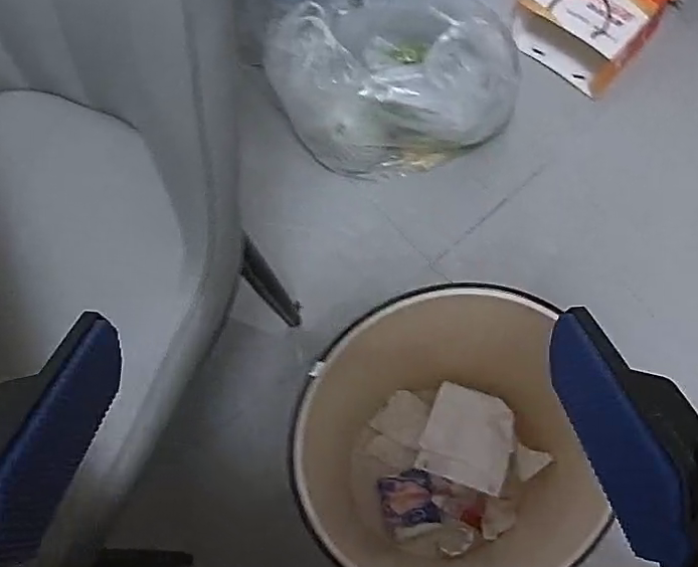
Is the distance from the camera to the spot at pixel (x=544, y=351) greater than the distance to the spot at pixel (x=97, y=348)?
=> yes
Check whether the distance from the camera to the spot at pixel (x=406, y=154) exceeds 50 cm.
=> yes
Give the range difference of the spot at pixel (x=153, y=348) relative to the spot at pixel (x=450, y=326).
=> -7.1 cm
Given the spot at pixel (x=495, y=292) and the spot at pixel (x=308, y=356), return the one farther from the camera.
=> the spot at pixel (x=308, y=356)
